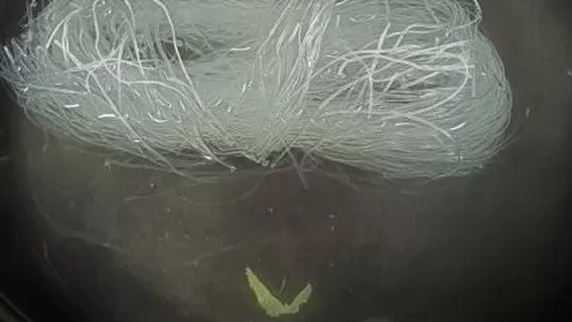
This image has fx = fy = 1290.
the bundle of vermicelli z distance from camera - 49.0 cm.
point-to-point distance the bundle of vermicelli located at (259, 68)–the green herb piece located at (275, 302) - 8.9 cm.
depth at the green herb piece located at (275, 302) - 46.0 cm.
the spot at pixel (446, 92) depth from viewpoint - 48.2 cm.
